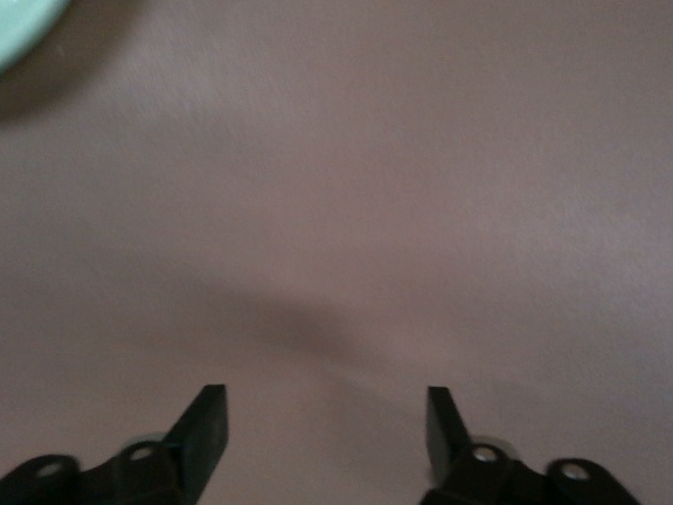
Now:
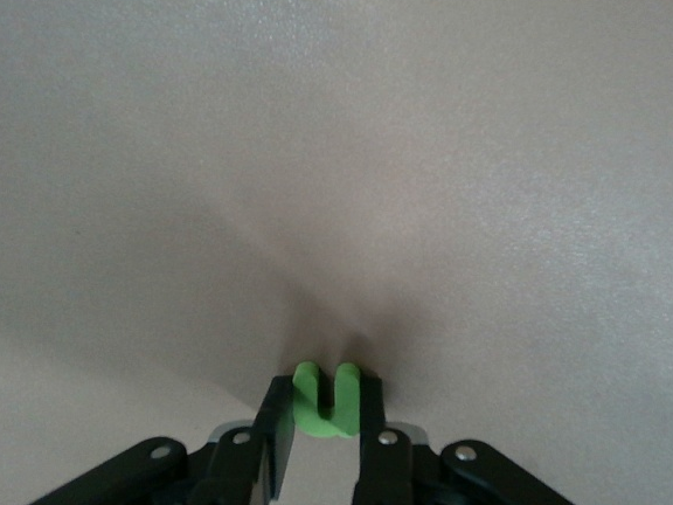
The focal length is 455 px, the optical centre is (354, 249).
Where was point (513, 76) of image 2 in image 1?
[507, 240]
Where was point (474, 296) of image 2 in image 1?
[533, 382]
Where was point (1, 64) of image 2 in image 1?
[181, 341]
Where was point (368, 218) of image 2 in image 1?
[445, 356]
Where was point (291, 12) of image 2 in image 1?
[355, 250]
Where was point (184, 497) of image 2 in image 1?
on the gripper
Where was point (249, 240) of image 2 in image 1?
[372, 396]
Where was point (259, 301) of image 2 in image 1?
[391, 433]
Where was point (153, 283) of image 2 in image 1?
[316, 446]
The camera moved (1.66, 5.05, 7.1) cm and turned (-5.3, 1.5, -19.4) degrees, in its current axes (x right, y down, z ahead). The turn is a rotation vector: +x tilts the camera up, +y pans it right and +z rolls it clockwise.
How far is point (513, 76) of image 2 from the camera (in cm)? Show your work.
In image 1: (507, 240)
Lens distortion: small
Corrected for the turn = (507, 240) rotated by (5.3, -1.5, 19.4) degrees = (496, 248)
Shift in y = 248 - 76 = 172 px
Pixels from centre = 248 - 249 = -1 px
Depth = (focal length × move down - pixels from centre × move ahead) / shift = (455 × 5.05 - (-1) × 7.1) / 172 = (2297.75 - (-7.1)) / 172 = 2304.85 / 172 = 13.4 cm
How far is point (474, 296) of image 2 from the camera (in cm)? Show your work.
In image 1: (533, 382)
Lens distortion: small
Corrected for the turn = (533, 382) rotated by (5.3, -1.5, 19.4) degrees = (470, 385)
Shift in y = 385 - 296 = 89 px
Pixels from centre = 385 - 249 = 136 px
Depth = (focal length × move down - pixels from centre × move ahead) / shift = (455 × 5.05 - 136 × 7.1) / 89 = (2297.75 - 965.6) / 89 = 1332.15 / 89 = 15.0 cm
